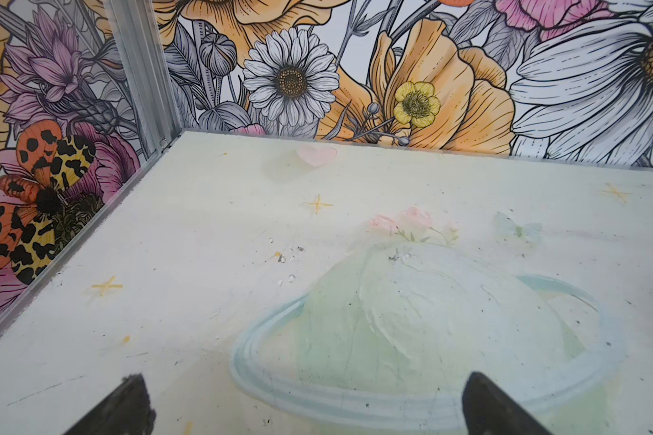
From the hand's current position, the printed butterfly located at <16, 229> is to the left.
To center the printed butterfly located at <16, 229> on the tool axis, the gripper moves 26.7 cm to the left and 5.6 cm down.
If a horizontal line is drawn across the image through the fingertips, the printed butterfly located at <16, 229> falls above it.
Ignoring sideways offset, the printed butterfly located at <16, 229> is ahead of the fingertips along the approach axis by 19.9 cm.
